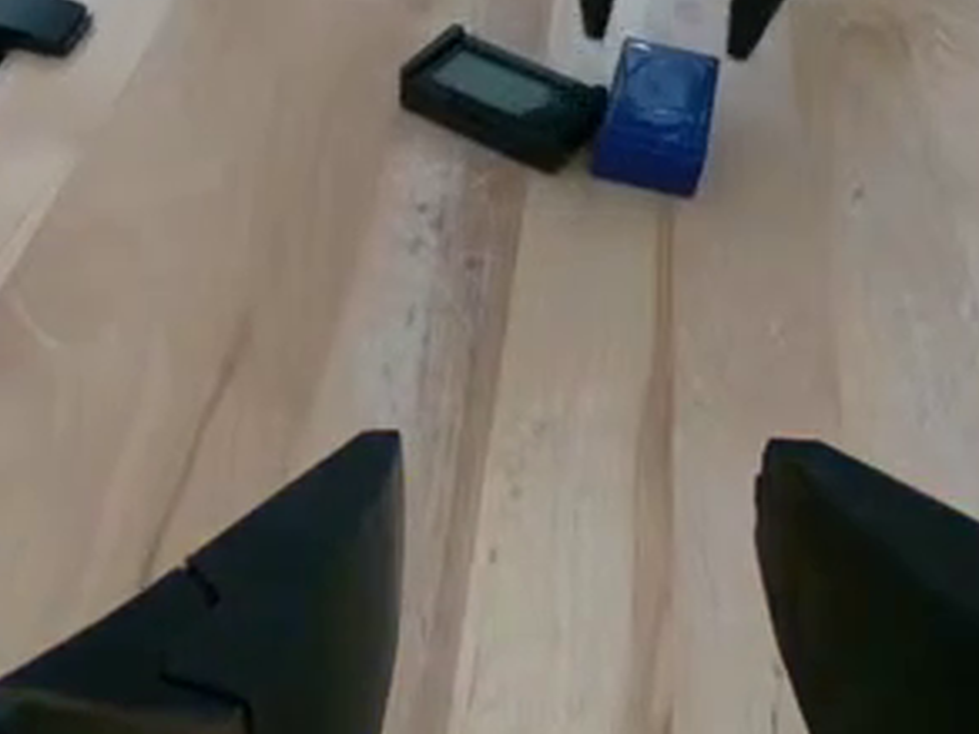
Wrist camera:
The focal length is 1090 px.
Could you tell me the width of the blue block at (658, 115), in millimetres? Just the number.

33

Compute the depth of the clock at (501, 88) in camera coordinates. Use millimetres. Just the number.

362

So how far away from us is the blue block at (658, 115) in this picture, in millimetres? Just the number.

350

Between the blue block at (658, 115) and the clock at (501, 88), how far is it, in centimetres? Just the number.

5.3

